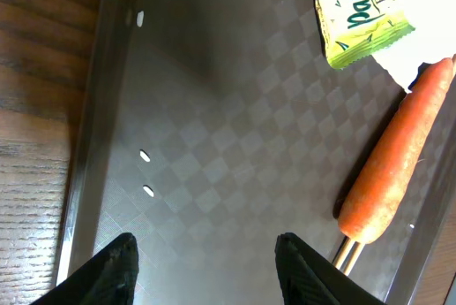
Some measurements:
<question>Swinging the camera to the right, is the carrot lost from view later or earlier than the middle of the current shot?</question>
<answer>later</answer>
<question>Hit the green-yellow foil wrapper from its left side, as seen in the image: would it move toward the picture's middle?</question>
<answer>no</answer>
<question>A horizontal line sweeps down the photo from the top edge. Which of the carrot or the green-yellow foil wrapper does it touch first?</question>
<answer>the green-yellow foil wrapper</answer>
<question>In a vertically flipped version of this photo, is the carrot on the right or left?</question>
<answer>right</answer>
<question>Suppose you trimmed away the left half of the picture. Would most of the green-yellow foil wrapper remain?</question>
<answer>yes</answer>
